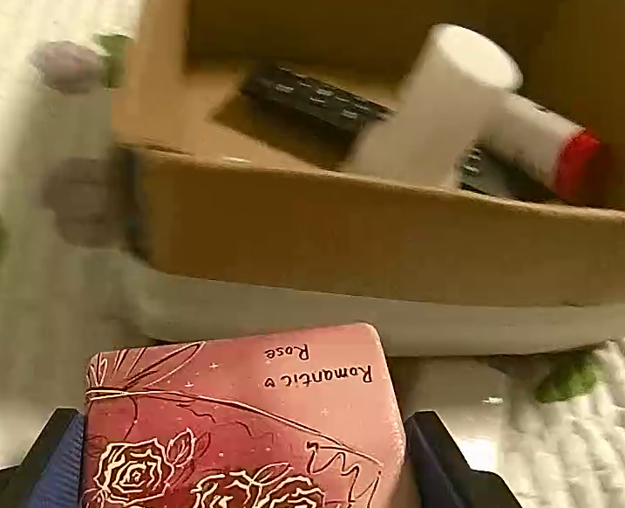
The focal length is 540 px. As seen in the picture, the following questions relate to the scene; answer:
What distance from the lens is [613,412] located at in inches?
8.20

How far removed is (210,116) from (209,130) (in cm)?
1.0

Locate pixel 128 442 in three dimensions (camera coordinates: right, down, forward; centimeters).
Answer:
(-3.8, 3.9, 10.2)

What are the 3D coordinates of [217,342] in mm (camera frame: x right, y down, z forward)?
(-21, 20, 119)

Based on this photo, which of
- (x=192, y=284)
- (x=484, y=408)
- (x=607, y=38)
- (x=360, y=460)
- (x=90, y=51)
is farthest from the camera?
(x=90, y=51)

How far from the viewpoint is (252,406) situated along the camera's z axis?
0.109 m

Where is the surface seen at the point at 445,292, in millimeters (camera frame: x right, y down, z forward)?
(38, 11, 149)

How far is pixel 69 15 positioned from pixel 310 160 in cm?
18.4

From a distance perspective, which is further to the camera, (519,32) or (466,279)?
(519,32)

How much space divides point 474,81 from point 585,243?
0.063 meters

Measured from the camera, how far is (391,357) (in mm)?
198

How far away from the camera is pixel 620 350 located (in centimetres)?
22.8

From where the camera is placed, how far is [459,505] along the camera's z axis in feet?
0.274

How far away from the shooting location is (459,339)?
0.181 m

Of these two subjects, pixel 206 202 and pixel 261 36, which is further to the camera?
pixel 261 36

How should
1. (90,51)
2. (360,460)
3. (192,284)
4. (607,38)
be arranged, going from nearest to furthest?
(360,460), (192,284), (607,38), (90,51)

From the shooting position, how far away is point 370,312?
0.517 feet

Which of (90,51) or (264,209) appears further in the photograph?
(90,51)

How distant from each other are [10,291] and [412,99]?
16.3 cm

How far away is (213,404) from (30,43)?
253 millimetres

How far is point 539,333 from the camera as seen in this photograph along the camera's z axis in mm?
186

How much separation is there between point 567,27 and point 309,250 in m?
0.243

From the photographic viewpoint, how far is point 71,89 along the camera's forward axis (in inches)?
9.87
